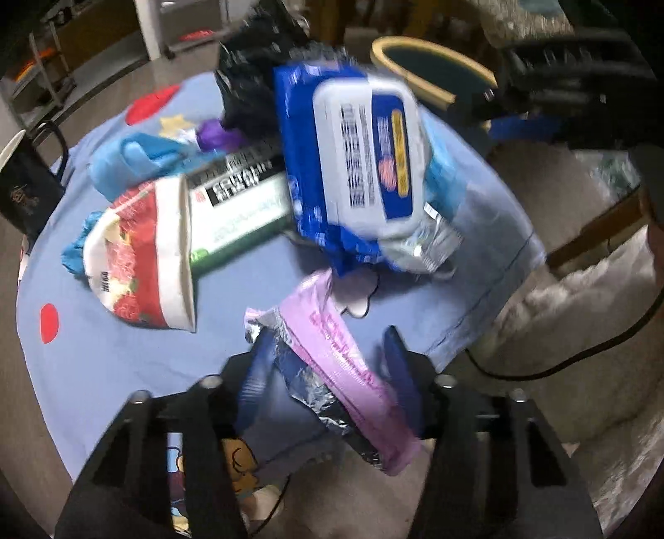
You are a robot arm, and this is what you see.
(1) Say the depth of the pink foil wrapper. Report lengths in inches. Number only. It may not be in the frame, in which case answer 'none'.
Solution: 4.7
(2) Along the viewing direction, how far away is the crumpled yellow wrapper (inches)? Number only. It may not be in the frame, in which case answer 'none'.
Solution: none
